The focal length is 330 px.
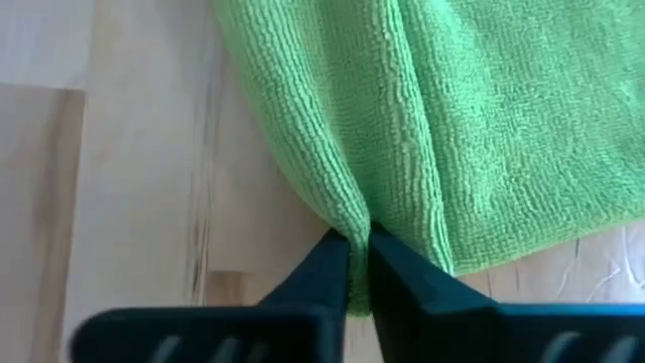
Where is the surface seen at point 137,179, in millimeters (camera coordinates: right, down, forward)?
(-54, -1, 93)

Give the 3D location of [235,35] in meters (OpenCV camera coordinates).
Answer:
(-0.026, -0.041, 0.091)

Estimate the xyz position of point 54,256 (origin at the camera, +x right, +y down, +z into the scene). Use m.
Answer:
(-0.074, 0.020, 0.089)

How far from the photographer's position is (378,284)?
0.289 ft

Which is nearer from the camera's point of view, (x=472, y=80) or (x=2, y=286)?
(x=2, y=286)

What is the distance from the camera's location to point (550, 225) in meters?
0.11

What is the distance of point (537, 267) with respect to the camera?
0.11 meters

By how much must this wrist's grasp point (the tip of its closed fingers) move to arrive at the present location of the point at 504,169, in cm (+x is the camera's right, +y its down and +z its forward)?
(4.9, -2.3, 0.0)

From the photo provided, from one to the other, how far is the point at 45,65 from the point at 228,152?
5.4 cm

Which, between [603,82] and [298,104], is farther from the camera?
[603,82]

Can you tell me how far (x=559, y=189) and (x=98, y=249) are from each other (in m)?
0.14

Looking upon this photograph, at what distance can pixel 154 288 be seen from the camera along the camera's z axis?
9.3 centimetres

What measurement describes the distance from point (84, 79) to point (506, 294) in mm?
143

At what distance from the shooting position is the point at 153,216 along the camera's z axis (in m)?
0.09

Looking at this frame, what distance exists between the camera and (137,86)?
93mm

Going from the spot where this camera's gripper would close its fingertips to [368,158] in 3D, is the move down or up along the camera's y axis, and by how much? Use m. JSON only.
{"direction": "up", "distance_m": 0.026}

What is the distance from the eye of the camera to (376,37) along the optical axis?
98 mm

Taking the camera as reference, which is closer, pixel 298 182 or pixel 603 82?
pixel 298 182

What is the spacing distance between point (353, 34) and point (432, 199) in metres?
0.06

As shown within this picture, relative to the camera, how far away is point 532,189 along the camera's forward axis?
0.359 feet

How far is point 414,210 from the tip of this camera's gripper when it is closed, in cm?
2.2

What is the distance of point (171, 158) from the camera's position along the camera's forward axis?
94mm

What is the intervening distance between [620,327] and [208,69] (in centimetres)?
9.9

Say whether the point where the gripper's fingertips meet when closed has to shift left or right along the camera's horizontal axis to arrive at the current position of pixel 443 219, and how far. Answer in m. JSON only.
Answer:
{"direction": "right", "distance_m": 0.025}

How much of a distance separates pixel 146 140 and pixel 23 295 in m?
0.05
